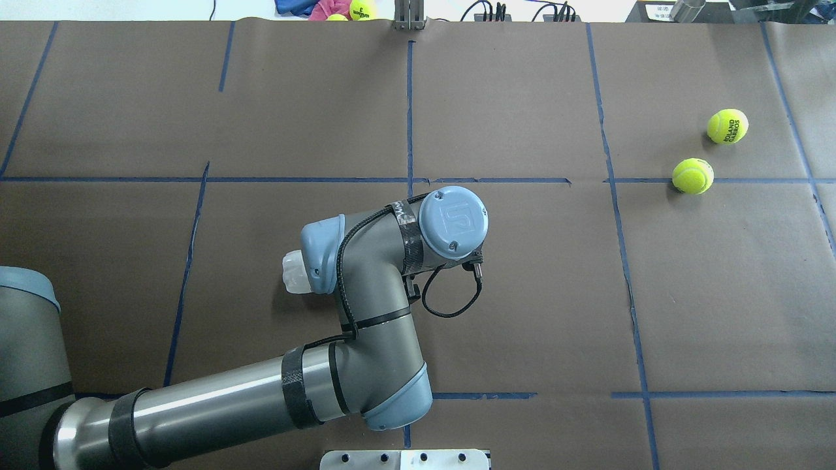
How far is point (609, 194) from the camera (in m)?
0.894
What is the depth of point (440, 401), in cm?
75.6
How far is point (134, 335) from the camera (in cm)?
78.8
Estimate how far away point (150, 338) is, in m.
0.788
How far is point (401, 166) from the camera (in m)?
0.903
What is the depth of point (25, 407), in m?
0.437
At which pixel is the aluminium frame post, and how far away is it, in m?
(408, 14), 0.990 m
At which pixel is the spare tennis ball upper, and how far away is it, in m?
(359, 10), 1.124 m
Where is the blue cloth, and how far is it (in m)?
(302, 8), 1.171 m
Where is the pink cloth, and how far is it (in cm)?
(324, 8), 115.9 cm
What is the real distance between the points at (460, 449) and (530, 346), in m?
0.205
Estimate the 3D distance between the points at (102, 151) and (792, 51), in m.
1.490
